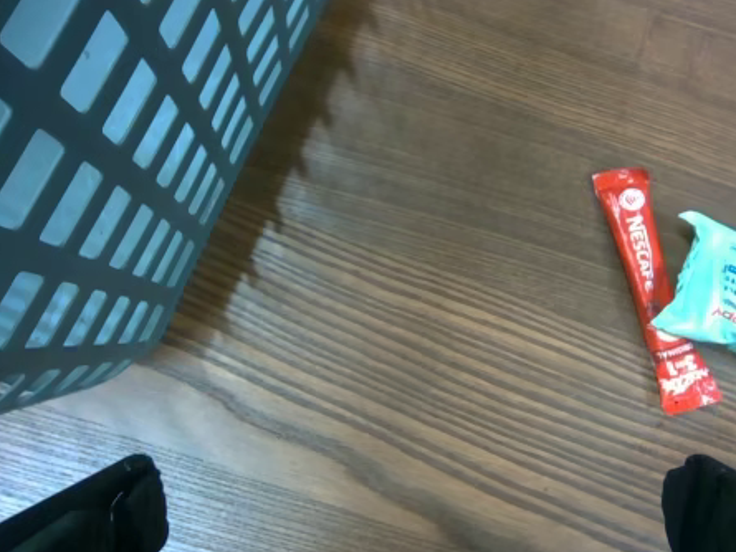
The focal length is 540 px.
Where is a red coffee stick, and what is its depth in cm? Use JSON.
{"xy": [622, 185], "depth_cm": 33.6}
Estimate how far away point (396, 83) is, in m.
0.345
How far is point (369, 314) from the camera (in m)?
0.323
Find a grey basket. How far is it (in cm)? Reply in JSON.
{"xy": [81, 101], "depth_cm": 14.9}
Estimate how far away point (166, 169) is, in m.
0.218
